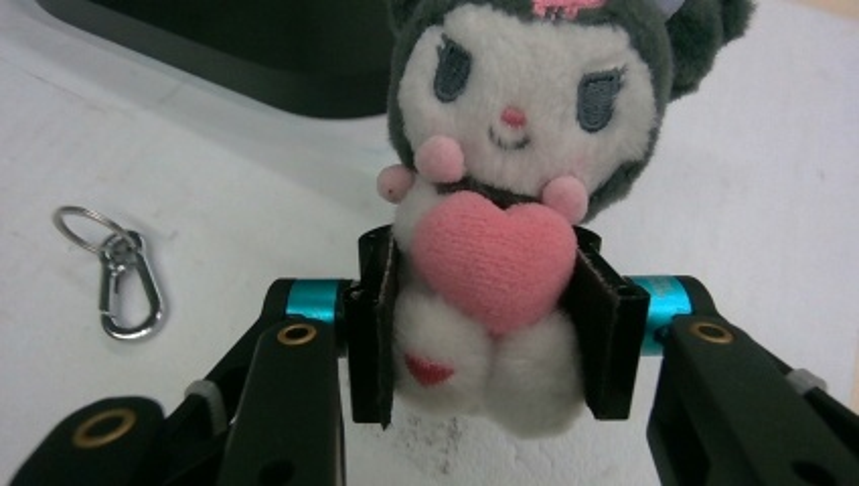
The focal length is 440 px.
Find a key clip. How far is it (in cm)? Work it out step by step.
Position in the image: (120, 252)
Opposite edges: (89, 210), (147, 334)
Size in the image = √((147 − 89)² + (334 − 210)²) = 137 px
Real size ≈ 5.7 cm
Depth = focal length × real size ÷ size in the image = 440 × 5.7 ÷ 137 = 18.3 cm
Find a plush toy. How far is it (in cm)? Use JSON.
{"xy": [537, 82], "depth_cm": 7.6}
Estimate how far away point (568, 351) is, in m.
0.083
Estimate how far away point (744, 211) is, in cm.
19.6
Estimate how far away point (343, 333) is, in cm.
7.7
